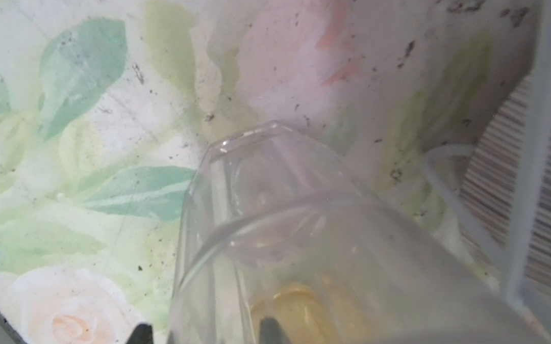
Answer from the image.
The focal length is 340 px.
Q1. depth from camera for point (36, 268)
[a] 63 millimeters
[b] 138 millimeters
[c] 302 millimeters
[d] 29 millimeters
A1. [b] 138 millimeters

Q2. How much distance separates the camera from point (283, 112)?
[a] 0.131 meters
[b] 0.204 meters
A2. [a] 0.131 meters

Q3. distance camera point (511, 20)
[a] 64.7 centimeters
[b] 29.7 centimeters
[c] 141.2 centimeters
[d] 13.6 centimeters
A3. [d] 13.6 centimeters

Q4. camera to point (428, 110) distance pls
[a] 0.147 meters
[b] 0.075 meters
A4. [a] 0.147 meters

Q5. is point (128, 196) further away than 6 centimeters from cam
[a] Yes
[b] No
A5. [a] Yes

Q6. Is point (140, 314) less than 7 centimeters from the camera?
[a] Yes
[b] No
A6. [b] No

